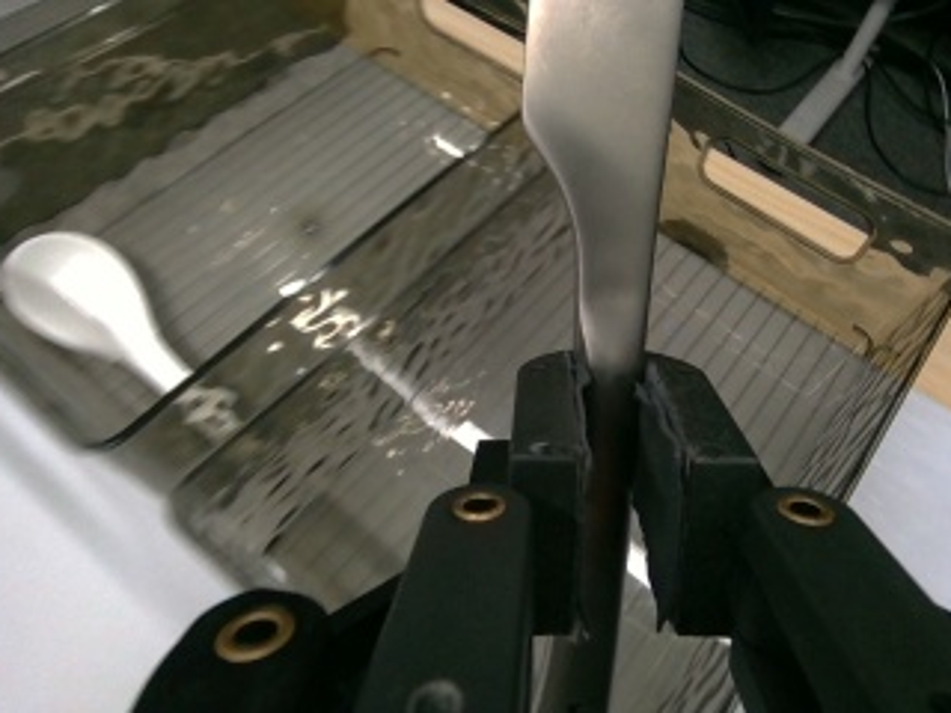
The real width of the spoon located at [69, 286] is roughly 1.7 inches.
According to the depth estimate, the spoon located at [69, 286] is 11.0 inches from the camera.
